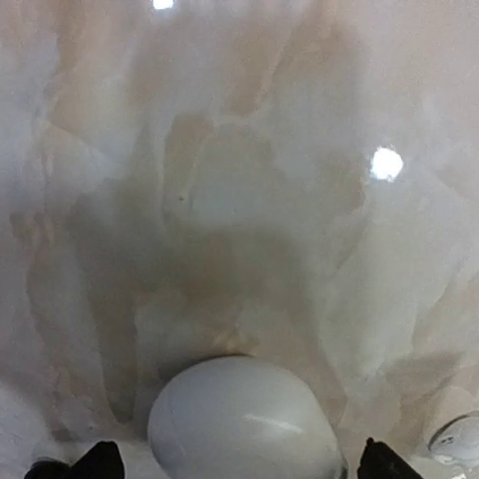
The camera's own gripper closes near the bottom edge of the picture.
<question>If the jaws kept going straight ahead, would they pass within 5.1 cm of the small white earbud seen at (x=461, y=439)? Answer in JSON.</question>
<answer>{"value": false}</answer>
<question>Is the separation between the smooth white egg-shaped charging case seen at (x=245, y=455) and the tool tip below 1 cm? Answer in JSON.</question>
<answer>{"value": false}</answer>
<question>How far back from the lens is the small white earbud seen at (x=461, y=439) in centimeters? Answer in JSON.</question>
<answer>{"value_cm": 11}</answer>
